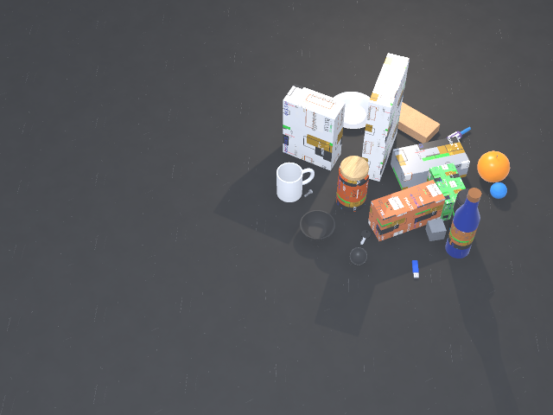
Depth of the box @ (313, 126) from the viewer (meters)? approximately 2.11 m
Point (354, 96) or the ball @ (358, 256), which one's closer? the ball @ (358, 256)
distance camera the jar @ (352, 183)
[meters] approximately 2.03 m
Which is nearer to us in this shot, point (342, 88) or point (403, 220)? point (403, 220)
